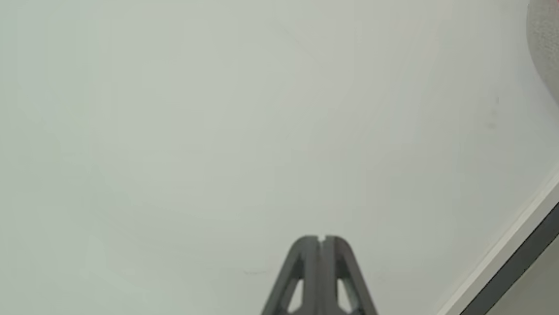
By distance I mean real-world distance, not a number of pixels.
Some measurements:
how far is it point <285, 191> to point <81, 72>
approximately 27.8 centimetres
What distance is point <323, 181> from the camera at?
approximately 63.1 centimetres
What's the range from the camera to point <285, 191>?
approximately 63.6 centimetres
